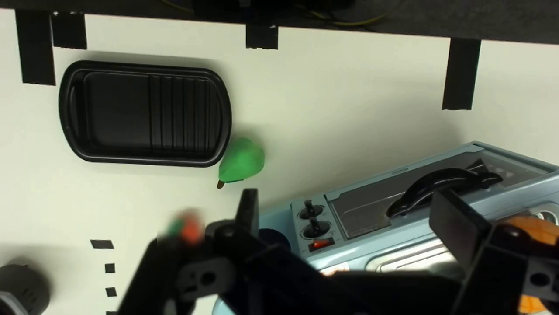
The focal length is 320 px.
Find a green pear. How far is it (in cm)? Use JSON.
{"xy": [242, 162], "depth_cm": 48.8}
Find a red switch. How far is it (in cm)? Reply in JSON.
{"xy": [320, 243], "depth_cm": 38.0}
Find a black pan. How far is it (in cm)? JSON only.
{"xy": [118, 111], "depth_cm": 51.0}
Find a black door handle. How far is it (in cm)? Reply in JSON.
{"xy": [441, 176], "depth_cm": 37.0}
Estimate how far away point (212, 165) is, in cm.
52.0
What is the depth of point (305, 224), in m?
0.449
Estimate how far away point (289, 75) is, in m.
0.512
